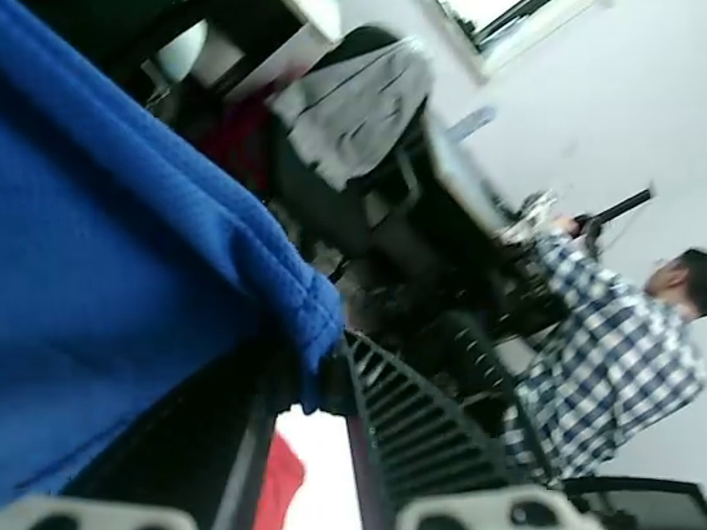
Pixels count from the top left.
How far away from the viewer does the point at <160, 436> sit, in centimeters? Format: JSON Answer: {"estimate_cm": 9.4}
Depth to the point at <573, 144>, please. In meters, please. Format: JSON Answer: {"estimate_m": 2.745}
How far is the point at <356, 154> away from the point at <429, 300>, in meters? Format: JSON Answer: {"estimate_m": 0.733}
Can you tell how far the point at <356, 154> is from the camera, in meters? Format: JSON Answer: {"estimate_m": 1.830}
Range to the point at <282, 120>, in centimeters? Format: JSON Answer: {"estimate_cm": 177.3}
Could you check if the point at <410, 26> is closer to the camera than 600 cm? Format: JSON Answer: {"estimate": true}
